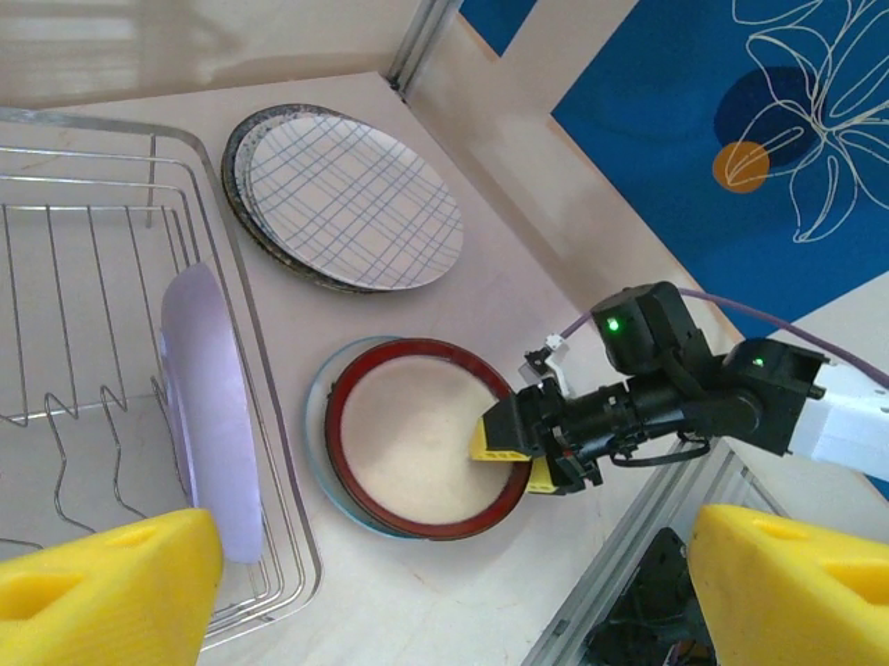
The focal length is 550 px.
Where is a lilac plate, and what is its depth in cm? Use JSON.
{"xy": [209, 404], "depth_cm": 28.2}
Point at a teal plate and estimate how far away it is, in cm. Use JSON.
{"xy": [322, 459], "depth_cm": 48.7}
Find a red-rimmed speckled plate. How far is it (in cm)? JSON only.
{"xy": [411, 444], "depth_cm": 54.3}
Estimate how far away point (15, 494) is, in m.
0.372
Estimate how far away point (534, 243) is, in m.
0.869
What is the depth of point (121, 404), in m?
0.430
